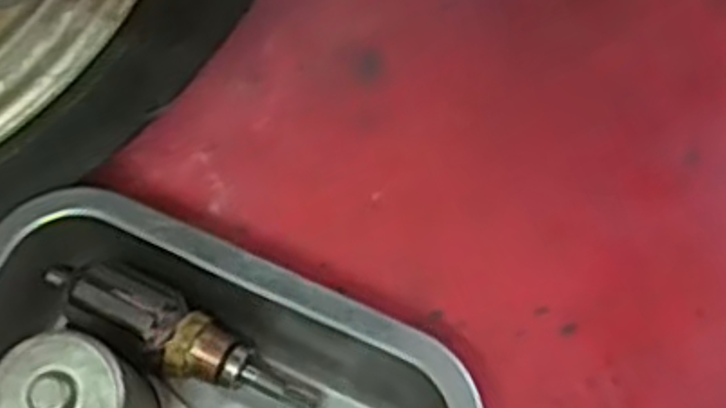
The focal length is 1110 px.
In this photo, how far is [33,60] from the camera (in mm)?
409

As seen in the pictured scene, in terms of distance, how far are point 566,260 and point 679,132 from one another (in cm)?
8.1

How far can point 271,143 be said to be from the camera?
50.1 cm

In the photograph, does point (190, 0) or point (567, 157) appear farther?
point (567, 157)

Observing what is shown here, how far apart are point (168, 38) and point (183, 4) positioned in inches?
0.61

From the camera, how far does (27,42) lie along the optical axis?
0.407 m

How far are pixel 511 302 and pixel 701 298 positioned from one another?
0.079 m

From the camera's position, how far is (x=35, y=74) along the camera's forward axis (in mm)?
410

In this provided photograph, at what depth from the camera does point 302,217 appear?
1.594 ft

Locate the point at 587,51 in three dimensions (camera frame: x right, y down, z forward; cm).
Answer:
(10.3, -7.0, 51.1)

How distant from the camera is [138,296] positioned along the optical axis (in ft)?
1.435

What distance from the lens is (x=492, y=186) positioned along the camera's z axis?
0.486 m

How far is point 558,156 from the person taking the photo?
49.0 centimetres

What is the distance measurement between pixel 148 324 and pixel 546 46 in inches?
8.67

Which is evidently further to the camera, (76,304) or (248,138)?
(248,138)

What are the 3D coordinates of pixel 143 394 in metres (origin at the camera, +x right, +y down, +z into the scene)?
(-0.088, 0.076, 0.443)

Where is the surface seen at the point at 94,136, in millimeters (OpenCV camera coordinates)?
(-106, -27, 440)

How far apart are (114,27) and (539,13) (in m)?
0.208

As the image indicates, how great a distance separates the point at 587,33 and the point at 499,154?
0.076 metres

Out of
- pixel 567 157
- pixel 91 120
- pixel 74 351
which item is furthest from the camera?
pixel 567 157

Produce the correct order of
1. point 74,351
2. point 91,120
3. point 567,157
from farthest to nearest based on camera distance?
point 567,157, point 91,120, point 74,351

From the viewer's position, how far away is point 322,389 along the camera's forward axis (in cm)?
44.8

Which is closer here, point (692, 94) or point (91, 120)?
point (91, 120)
